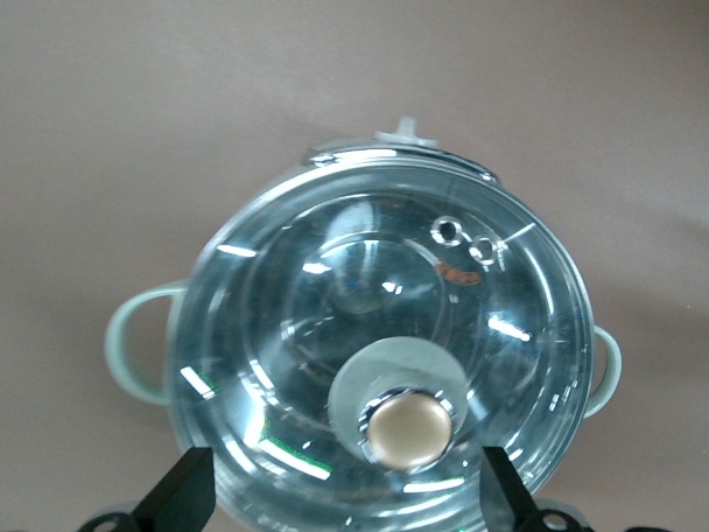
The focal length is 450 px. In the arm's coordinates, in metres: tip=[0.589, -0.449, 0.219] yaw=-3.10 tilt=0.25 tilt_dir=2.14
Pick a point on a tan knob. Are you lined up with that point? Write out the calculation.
Tan knob: at (411, 428)
Spot straight below the gripper: (342, 395)
Error right in the image ≈ 0.028 m
Error up in the image ≈ -0.008 m
Image right, in the arm's axes = (cos(yaw), sin(yaw)) = (cos(-3.10), sin(-3.10)) = (-0.999, -0.042)
Image up, in the arm's axes = (-sin(yaw), cos(yaw)) = (0.042, -0.999)
Move = error right × image right + error up × image up = 0.028 × (-0.999, -0.042) + (-0.008) × (0.042, -0.999) = (-0.028, 0.007) m
New position = tip + move = (0.589, -0.449) + (-0.028, 0.007) = (0.561, -0.442) m
Length of the move = √((-0.028)² + 0.007²) = 0.029 m
Lined up (within 0.02 m)? 0.029 ≥ 0.02, so no
